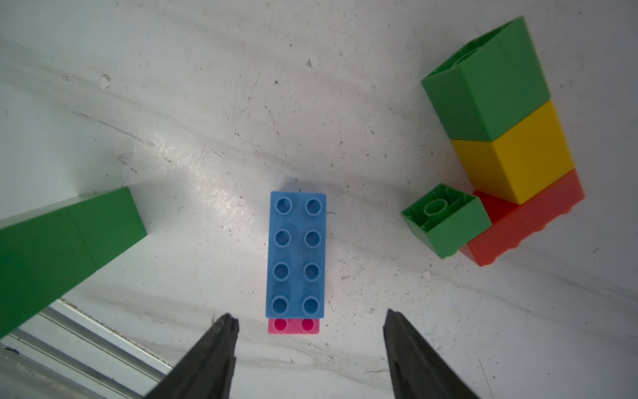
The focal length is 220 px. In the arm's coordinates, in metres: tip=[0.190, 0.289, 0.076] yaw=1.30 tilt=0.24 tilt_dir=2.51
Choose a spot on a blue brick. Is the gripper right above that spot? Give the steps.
Blue brick: pixel (295, 287)
Where the gripper would land: (307, 290)
Offset right in the picture ≈ -0.006 m
Offset up in the picture ≈ 0.002 m
Picture right, in the arm's axes = (cos(yaw), sin(yaw)) = (cos(1.30), sin(1.30)) = (0.267, 0.964)
Picture up, in the arm's axes = (-sin(yaw), cos(yaw)) = (-0.964, 0.267)
Move = offset right · picture right + offset up · picture up = -0.006 · (0.267, 0.964) + 0.002 · (-0.964, 0.267) = (-0.004, -0.005) m
New position = tip + move = (0.190, 0.289) + (-0.004, -0.005) = (0.186, 0.284) m
Distance to move = √((-0.004)² + (-0.005)²) = 0.006 m
Lined up (within 0.02 m)? 0.006 < 0.02, so yes
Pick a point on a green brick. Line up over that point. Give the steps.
Green brick: pixel (486, 87)
Where the gripper would land: (307, 290)
Offset right in the picture ≈ 0.083 m
Offset up in the picture ≈ 0.095 m
Picture right, in the arm's axes = (cos(yaw), sin(yaw)) = (cos(1.30), sin(1.30)) = (0.267, 0.964)
Picture up, in the arm's axes = (-sin(yaw), cos(yaw)) = (-0.964, 0.267)
Move = offset right · picture right + offset up · picture up = 0.083 · (0.267, 0.964) + 0.095 · (-0.964, 0.267) = (-0.069, 0.105) m
New position = tip + move = (0.190, 0.289) + (-0.069, 0.105) = (0.121, 0.394) m
Distance to move = √((-0.069)² + 0.105²) = 0.126 m
Lined up before moving (within 0.02 m)? 0.126 ≥ 0.02, so no
